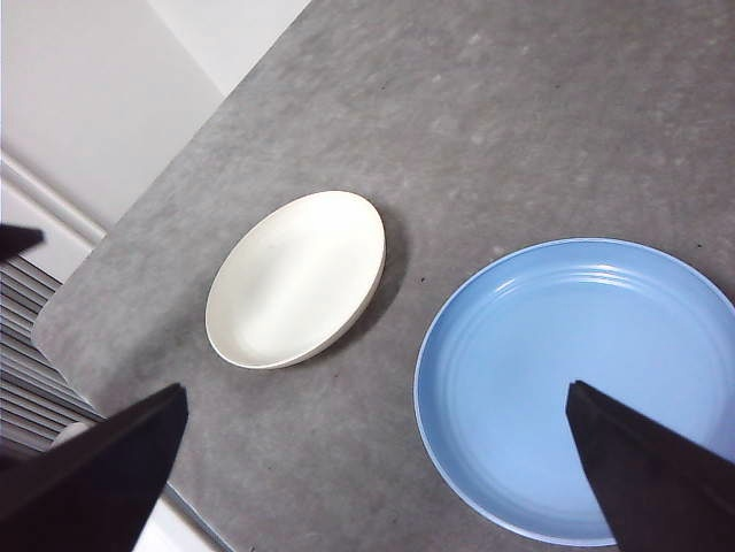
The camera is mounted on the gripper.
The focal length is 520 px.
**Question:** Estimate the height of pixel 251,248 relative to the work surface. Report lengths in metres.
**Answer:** Its height is 0.017 meters.

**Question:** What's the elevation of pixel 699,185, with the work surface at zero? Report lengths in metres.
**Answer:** Its height is 0.000 meters.

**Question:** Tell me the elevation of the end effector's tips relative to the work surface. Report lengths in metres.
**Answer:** The tips are 0.233 meters up.

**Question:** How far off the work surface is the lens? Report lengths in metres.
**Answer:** The camera is at 0.337 meters.

